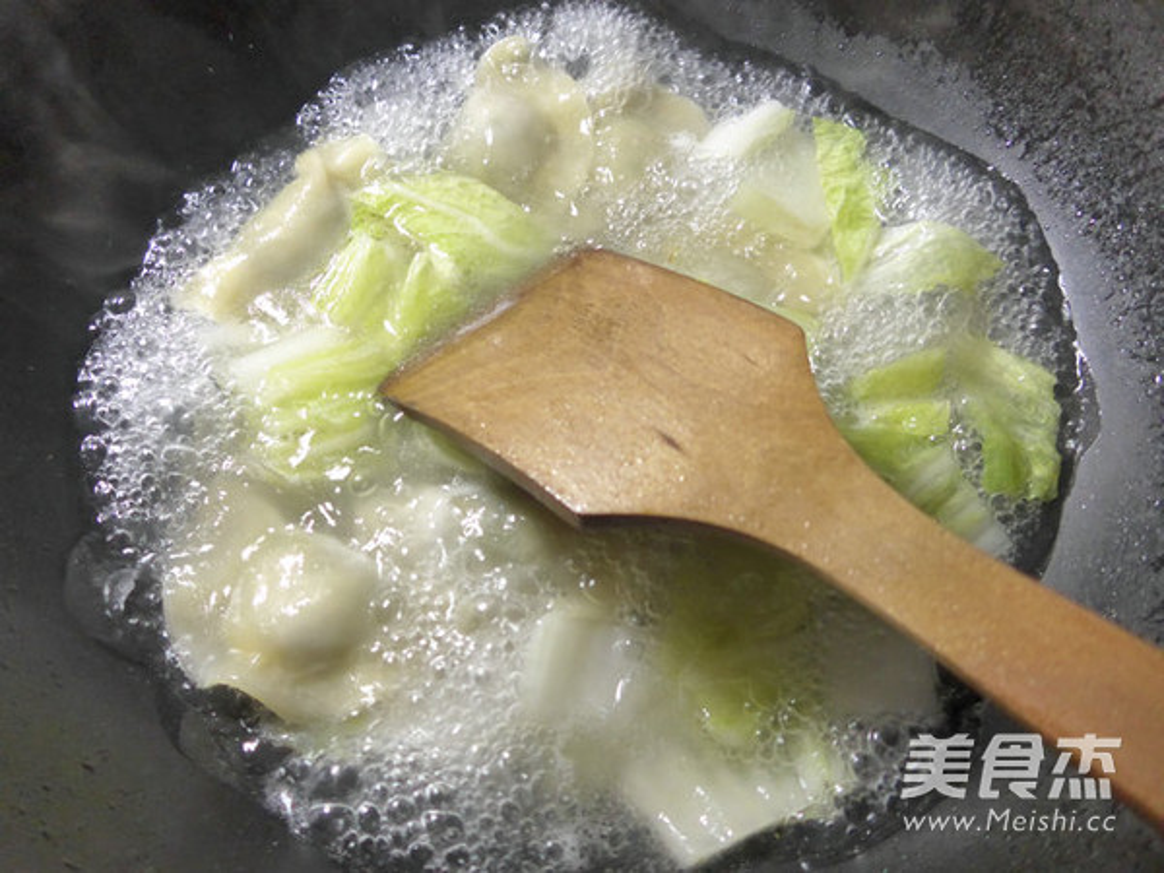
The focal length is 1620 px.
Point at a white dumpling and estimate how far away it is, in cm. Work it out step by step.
Pixel: (276, 610)
Edge pixels: (194, 520), (367, 707)
Size in the image = sqrt((367 - 194)**2 + (707 - 520)**2) = 255 px
True size ~ 6.6 cm
Depth = focal length * true size / size in the image = 1620 * 6.6 / 255 = 41.9 cm
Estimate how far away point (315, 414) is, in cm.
44.2
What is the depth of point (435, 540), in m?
0.431
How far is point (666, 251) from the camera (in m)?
0.475
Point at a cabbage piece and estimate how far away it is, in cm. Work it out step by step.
Pixel: (381, 313)
Edge pixels: (257, 456), (489, 189)
Size in the image = sqrt((489 - 257)**2 + (456 - 189)**2) = 354 px
True size ~ 10.0 cm
Depth = focal length * true size / size in the image = 1620 * 10.0 / 354 = 45.8 cm
